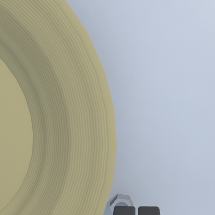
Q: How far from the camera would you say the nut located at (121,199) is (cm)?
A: 13.8 cm.
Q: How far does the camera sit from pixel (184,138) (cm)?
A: 13.6 cm.
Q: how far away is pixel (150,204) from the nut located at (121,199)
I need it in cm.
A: 1.6 cm.
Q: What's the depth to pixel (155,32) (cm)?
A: 13.0 cm.
